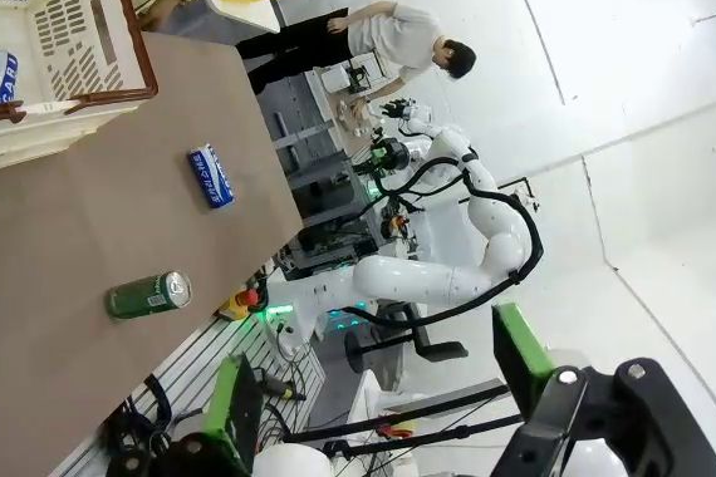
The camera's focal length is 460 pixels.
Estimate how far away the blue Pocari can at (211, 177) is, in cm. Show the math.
Actual span: about 14.8 cm
Edges: (198, 148), (223, 204)
Apparent span = sqrt((223 - 198)^2 + (204 - 148)^2) = 61 px
Distance from the camera = focal length * actual span / apparent span = 460 * 14.8 / 61 = 111.6 cm
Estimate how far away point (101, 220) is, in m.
0.68
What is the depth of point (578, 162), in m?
3.09
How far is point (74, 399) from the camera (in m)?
0.51
